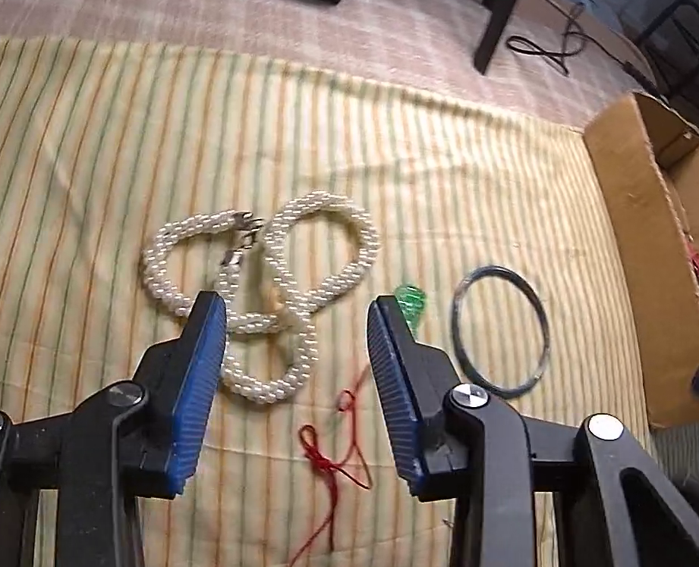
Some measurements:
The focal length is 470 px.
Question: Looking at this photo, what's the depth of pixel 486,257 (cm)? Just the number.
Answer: 25.6

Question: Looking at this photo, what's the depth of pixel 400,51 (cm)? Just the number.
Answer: 29.0

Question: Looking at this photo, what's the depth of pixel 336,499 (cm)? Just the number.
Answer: 17.9

